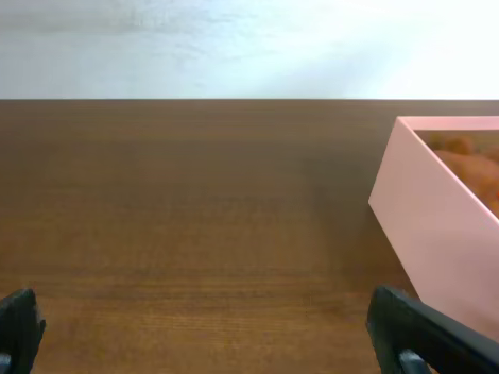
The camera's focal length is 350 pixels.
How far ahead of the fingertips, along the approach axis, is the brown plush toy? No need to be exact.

7 inches

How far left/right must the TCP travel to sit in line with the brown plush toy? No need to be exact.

Right: 9 inches

